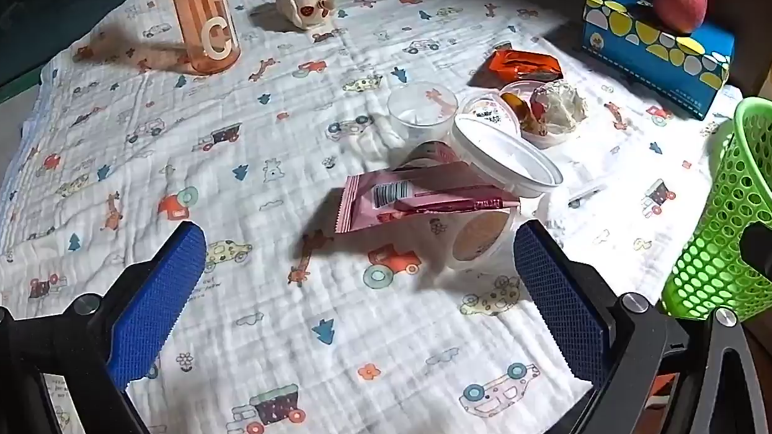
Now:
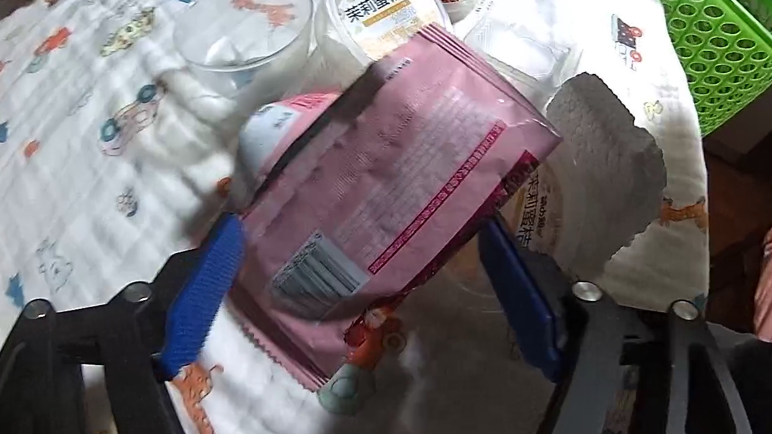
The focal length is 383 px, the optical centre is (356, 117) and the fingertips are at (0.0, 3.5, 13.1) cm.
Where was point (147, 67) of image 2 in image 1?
[367, 107]
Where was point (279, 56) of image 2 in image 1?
[435, 128]
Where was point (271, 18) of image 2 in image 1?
[443, 109]
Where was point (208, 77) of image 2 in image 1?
[396, 125]
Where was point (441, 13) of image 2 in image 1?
[519, 138]
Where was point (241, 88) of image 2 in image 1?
[411, 138]
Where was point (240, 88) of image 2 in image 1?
[411, 137]
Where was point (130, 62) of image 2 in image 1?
[358, 100]
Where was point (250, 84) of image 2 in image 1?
[417, 138]
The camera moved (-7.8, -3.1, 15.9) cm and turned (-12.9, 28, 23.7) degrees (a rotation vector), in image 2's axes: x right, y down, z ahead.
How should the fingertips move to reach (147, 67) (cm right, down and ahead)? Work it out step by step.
Match in image 1: (367, 107)
Lens distortion: too large to triangulate
Depth ~ 20.4 cm
Right of the camera ~ -12.6 cm
Down from the camera ~ -3.0 cm
From the fingertips = (right, down, depth) - fingertips = (-12.6, -3.0, 20.4) - (0.0, 3.5, 13.1) = (-12.6, -6.5, 7.3) cm
Would closing now pinch that exact spot? no
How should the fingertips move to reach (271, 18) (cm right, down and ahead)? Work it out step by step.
Match in image 1: (443, 109)
Lens distortion: too large to triangulate
Depth ~ 23.0 cm
Right of the camera ~ -5.3 cm
Down from the camera ~ -6.2 cm
From the fingertips = (right, down, depth) - fingertips = (-5.3, -6.2, 23.0) - (0.0, 3.5, 13.1) = (-5.3, -9.7, 9.9) cm
Would closing now pinch that exact spot? no
